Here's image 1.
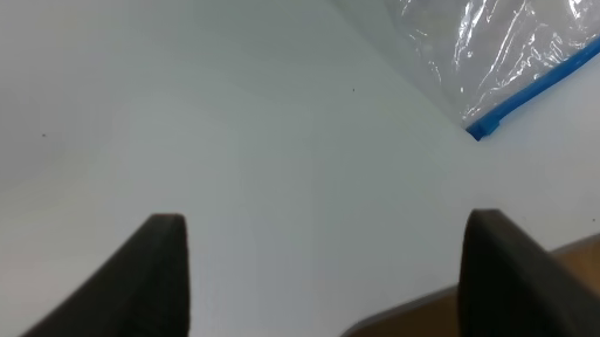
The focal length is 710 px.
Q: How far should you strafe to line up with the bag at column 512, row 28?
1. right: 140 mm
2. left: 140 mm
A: 1.
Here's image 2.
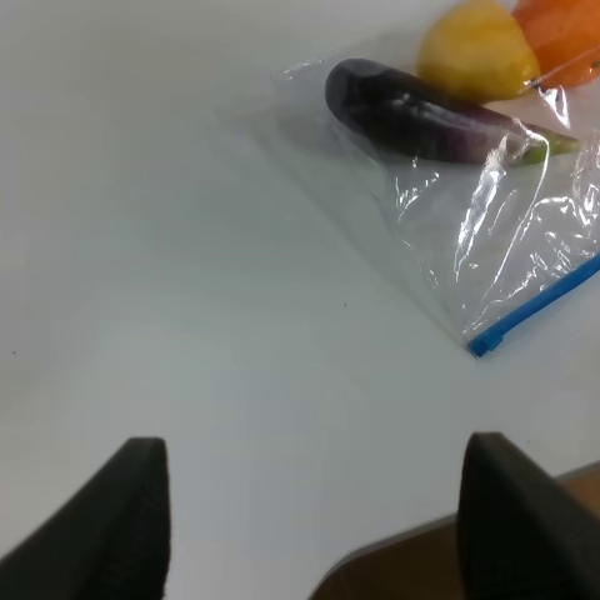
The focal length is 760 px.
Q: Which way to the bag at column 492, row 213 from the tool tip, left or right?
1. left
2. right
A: 2.
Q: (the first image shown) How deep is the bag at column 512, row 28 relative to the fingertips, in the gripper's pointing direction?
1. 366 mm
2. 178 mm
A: 1.
